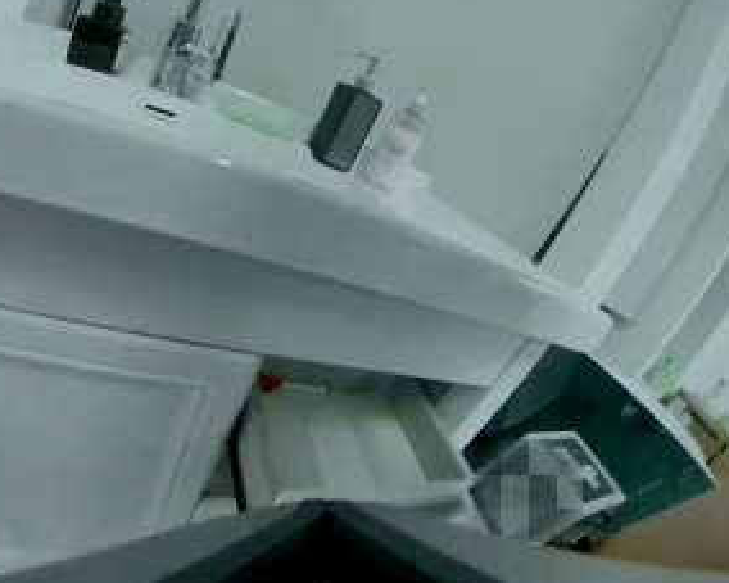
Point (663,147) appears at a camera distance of 113.1 cm.
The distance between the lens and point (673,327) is 178.5 cm.
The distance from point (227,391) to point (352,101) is 48.1 cm.
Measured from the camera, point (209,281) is 25.3 cm away.
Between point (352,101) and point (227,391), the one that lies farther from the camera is point (352,101).
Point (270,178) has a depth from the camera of 19.6 cm.
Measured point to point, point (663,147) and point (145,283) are 155.6 cm apart.
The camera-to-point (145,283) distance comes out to 23.5 cm.
